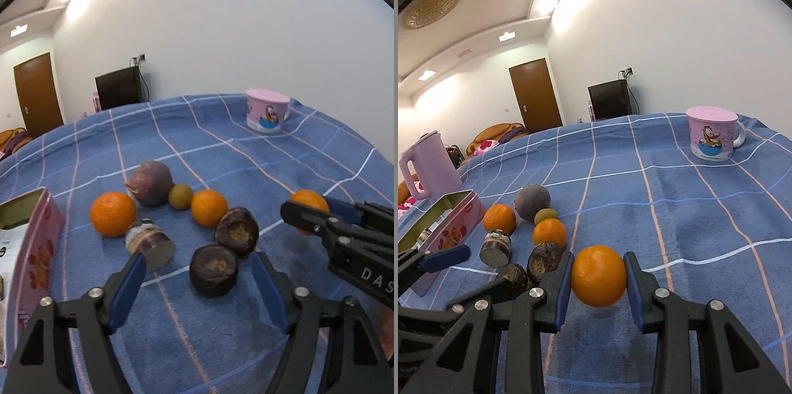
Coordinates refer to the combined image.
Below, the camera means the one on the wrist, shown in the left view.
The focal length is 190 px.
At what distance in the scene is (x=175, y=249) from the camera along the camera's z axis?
145 mm

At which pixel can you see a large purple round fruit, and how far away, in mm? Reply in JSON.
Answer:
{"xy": [151, 183], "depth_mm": 177}

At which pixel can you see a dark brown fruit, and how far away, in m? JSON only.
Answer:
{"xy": [213, 270], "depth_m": 0.118}

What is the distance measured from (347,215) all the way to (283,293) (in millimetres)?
102

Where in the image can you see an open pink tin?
(40, 242)

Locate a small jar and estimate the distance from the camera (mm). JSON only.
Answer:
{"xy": [149, 244], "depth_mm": 126}

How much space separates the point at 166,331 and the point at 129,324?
0.03m

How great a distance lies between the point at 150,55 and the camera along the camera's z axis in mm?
1208

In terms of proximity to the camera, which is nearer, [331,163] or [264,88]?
[331,163]

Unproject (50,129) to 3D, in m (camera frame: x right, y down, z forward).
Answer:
(-3.214, -1.547, 2.927)

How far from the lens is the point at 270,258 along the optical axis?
0.14 m

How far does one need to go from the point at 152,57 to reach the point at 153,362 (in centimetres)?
175.7

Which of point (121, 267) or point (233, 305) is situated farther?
point (121, 267)

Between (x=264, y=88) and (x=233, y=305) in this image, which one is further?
(x=264, y=88)

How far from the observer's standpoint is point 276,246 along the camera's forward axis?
0.15m

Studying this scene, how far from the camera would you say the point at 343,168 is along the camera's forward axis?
10.10 inches

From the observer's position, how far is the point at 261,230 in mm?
168

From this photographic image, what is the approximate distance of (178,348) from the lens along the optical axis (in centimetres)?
9.2

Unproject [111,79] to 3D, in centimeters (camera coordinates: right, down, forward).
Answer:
(-83.3, -115.9, 140.8)

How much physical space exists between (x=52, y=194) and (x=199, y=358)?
0.29 meters

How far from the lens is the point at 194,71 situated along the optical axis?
1113 mm
